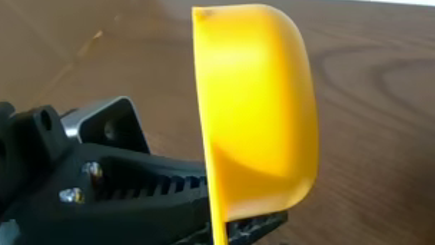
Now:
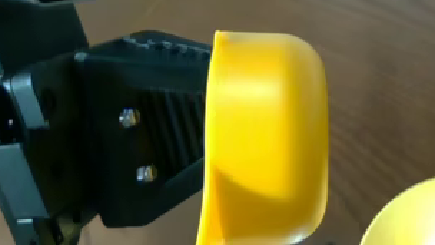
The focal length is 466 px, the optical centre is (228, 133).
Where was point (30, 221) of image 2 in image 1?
moved
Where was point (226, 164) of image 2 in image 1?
moved
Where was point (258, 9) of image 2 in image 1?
[172, 82]
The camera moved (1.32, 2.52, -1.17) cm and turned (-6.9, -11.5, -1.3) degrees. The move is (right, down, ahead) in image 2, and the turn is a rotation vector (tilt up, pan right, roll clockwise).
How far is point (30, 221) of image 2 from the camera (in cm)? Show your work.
In image 1: it moved, so can't triangulate
Depth by eye ≈ 15.2 cm
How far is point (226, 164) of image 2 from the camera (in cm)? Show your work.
In image 1: it moved, so can't triangulate
Depth by eye ≈ 11.7 cm
